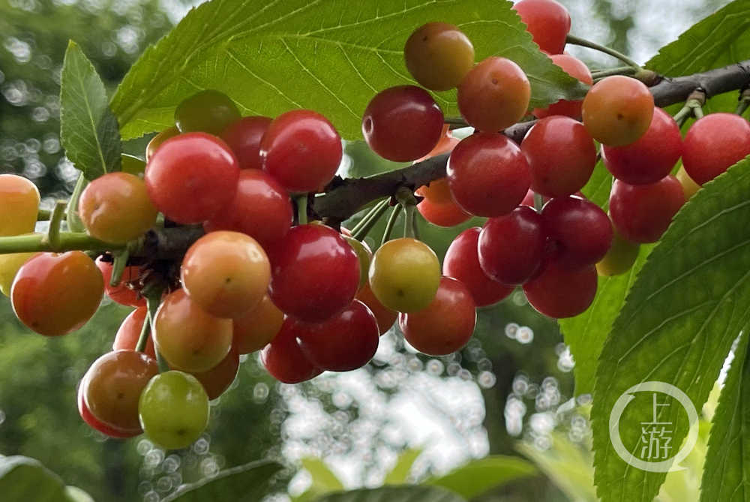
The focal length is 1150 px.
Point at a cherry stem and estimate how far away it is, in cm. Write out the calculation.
Location: (601, 49)
Opposite edges: (566, 36), (640, 65)
Size in pixels = √((640 - 566)² + (65 - 36)²) = 79 px
Real size ≈ 1.5 cm
Distance = focal length · real size / size in pixels = 1150 · 1.5 / 79 = 21.8 cm
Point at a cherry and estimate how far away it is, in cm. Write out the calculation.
Location: (313, 273)
Opposite edges: (311, 224), (315, 322)
Size in pixels = √((315 - 311)² + (322 - 224)²) = 98 px
Real size ≈ 1.4 cm
Distance = focal length · real size / size in pixels = 1150 · 1.4 / 98 = 16.4 cm
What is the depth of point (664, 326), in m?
0.20
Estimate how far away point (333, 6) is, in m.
0.18
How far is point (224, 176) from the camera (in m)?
0.16
